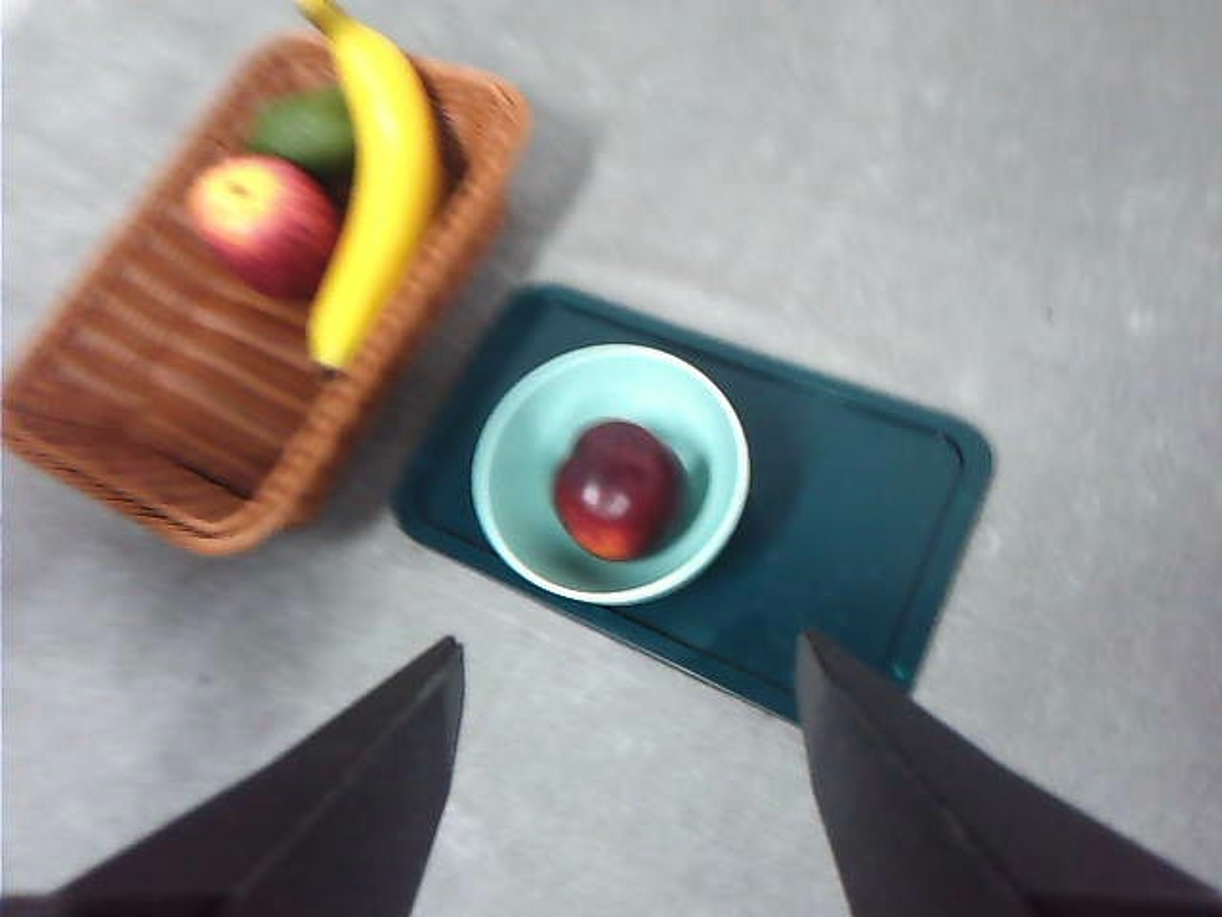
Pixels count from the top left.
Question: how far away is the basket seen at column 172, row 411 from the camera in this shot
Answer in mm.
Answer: 489

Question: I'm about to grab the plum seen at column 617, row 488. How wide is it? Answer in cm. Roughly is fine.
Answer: 5

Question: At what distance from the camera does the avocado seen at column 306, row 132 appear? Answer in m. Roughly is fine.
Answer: 0.49

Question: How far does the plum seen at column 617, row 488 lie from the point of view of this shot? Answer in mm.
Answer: 371

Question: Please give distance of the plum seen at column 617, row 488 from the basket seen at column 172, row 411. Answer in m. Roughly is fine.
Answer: 0.28

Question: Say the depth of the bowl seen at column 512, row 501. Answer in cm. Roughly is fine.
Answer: 40

